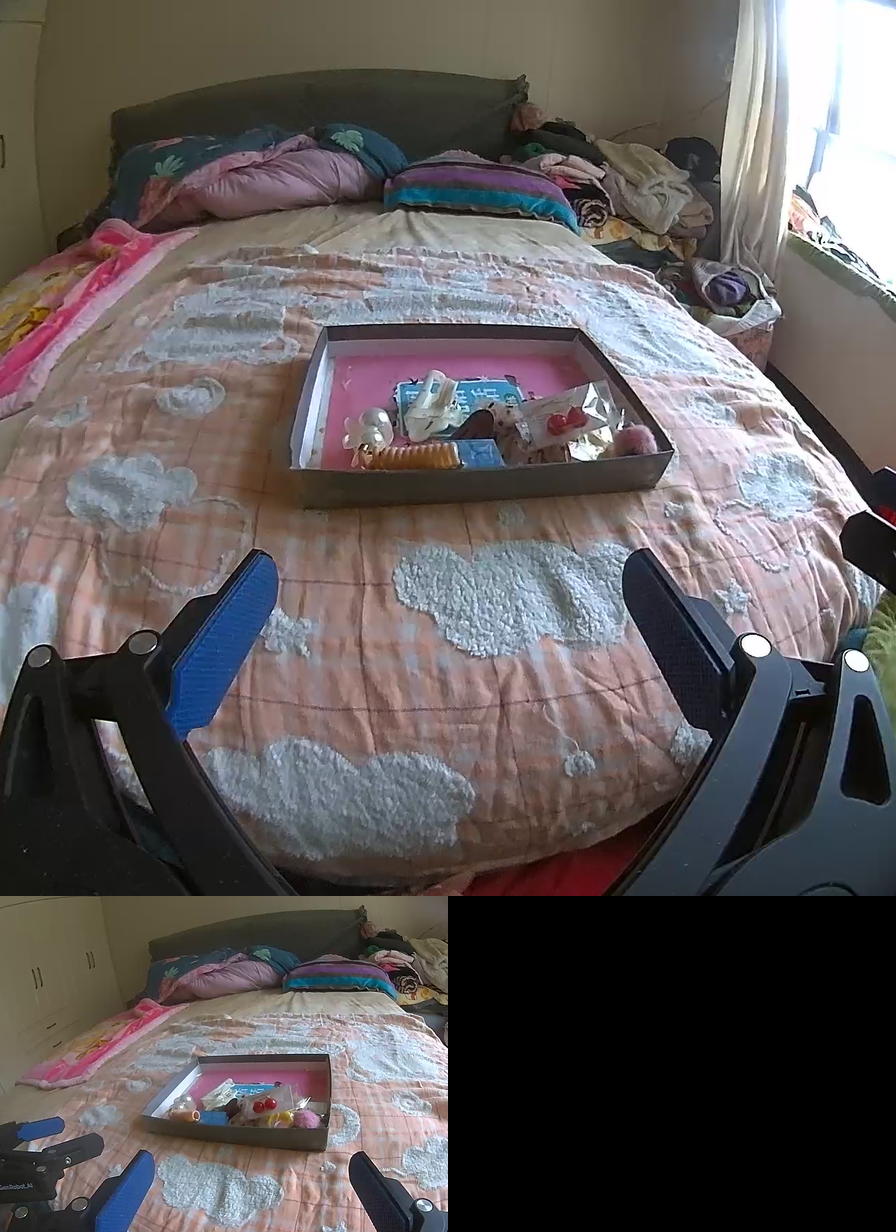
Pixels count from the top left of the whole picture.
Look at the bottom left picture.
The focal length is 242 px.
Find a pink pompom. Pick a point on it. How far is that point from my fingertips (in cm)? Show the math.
Where the fingertips would meet: at (253, 1153), depth ≈ 12.9 cm
Pink pompom: at (306, 1119), depth ≈ 29.9 cm
Forward = object depth - fingertip depth = 29.9 - 12.9 = 17.0 cm
Right of the fingertips ≈ 6.9 cm
Down from the fingertips ≈ 0.5 cm
Straight-line distance = sqrt(forward^2 + right^2 + down^2) = sqrt(17.0^2 + 6.9^2 + 0.5^2) = 18.4 cm
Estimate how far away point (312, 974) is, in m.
1.183
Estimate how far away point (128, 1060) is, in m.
0.727
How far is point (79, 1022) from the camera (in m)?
2.093
